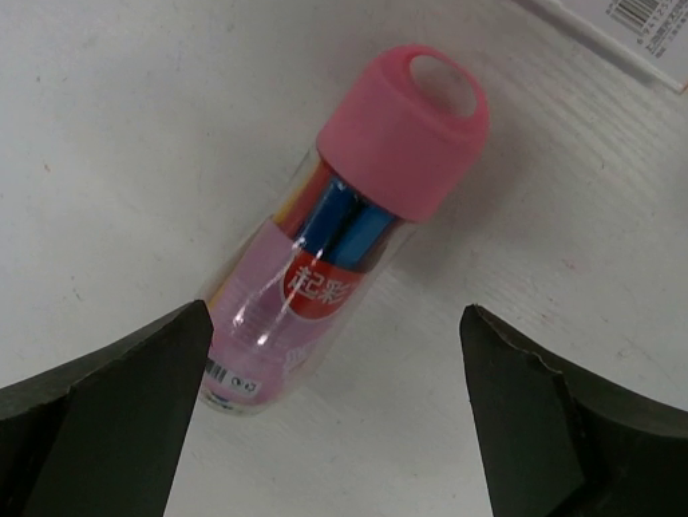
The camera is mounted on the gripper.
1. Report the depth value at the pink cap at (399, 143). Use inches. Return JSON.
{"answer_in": 5.6}
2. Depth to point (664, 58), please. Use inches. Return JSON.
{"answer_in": 5.5}
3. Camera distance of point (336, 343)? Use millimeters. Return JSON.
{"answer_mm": 213}
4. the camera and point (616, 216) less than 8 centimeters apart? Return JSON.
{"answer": false}
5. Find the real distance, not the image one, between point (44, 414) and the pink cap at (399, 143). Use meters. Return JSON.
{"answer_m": 0.103}
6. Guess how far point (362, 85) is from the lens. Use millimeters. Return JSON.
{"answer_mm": 146}
